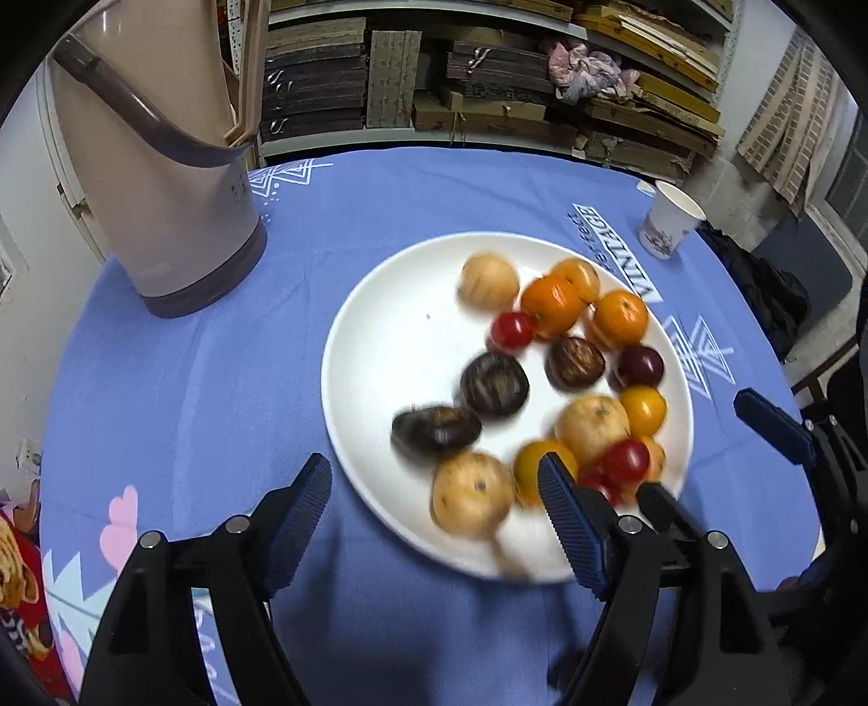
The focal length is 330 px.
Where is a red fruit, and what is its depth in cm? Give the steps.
Position in the image: (514, 332)
Edges: (492, 324), (532, 339)
Apparent size = √((532 - 492)² + (339 - 324)²) = 43 px
Physical size ≈ 2.9 cm
Depth = focal length · physical size / apparent size = 330 · 2.9 / 43 = 22.3 cm
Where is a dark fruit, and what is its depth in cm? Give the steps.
Position in the image: (495, 385)
Edges: (460, 385), (529, 385)
Apparent size = 529 - 460 = 69 px
Physical size ≈ 4.3 cm
Depth = focal length · physical size / apparent size = 330 · 4.3 / 69 = 20.6 cm
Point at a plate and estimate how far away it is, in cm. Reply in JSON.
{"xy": [402, 341], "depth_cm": 23.4}
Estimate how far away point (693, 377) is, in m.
0.251
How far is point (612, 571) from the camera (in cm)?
6.1
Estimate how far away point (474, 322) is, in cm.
25.1
